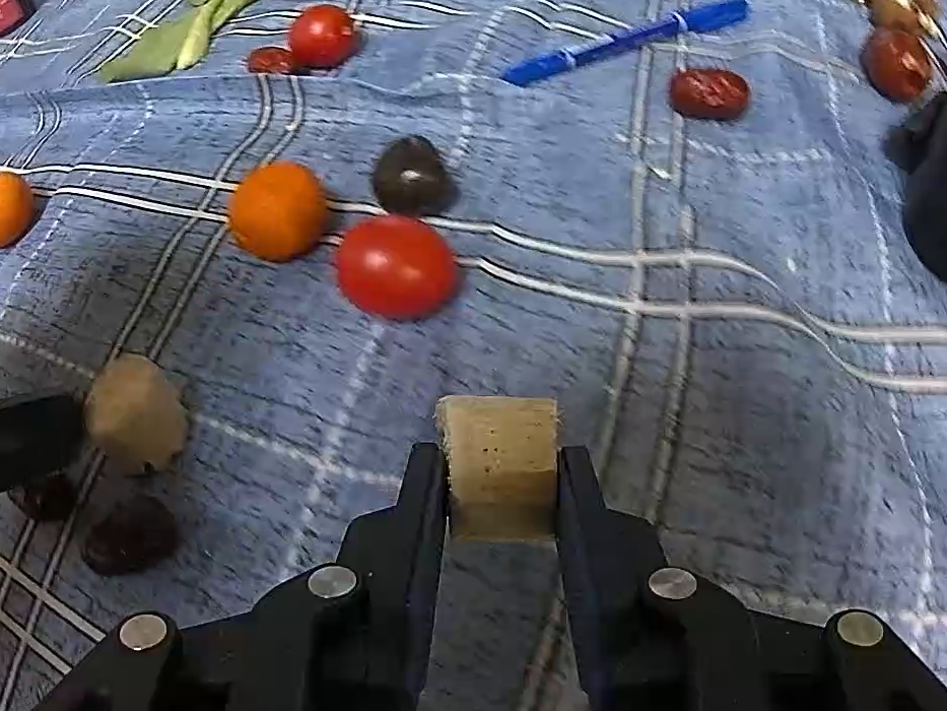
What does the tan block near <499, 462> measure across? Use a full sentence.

In reality, the tan block near <499, 462> is 2.0 centimetres wide.

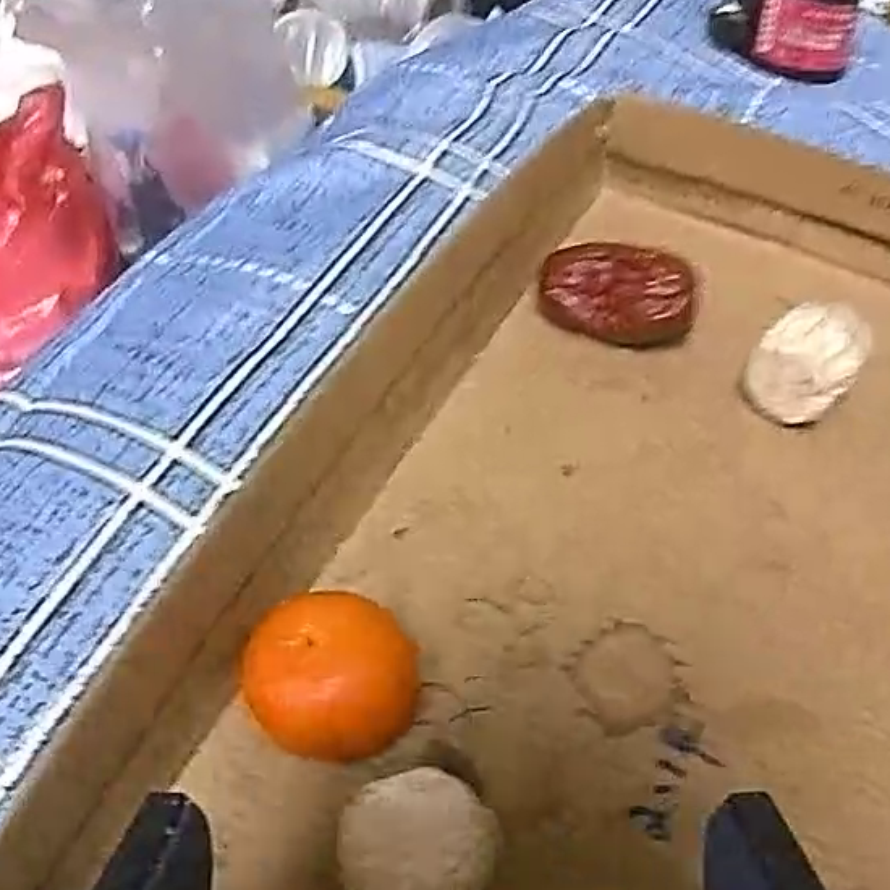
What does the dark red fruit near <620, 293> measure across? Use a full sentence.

In reality, the dark red fruit near <620, 293> is 2.8 centimetres wide.

